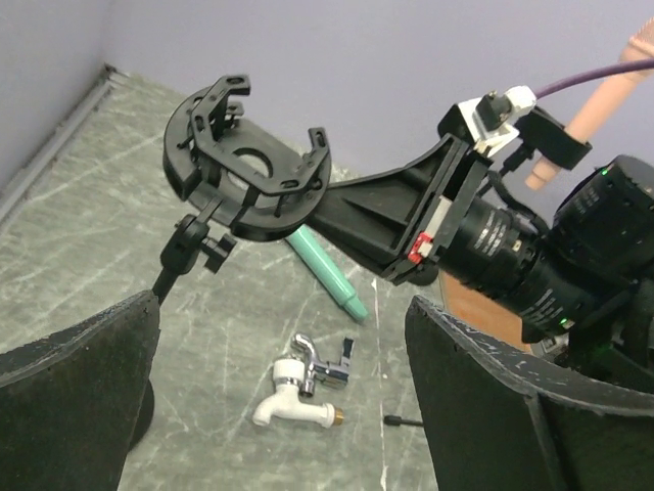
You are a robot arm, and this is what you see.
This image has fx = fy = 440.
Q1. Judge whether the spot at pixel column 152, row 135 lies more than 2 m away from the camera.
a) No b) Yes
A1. a

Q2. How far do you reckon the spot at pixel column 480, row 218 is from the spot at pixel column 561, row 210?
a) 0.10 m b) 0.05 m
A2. b

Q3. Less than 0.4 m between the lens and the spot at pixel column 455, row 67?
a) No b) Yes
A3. a

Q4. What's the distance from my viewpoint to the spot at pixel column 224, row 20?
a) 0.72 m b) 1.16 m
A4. a

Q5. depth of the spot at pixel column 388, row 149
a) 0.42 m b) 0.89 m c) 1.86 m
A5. b

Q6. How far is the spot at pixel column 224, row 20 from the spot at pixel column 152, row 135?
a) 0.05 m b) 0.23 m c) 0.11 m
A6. b

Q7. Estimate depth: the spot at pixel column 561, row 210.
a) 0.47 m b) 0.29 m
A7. b

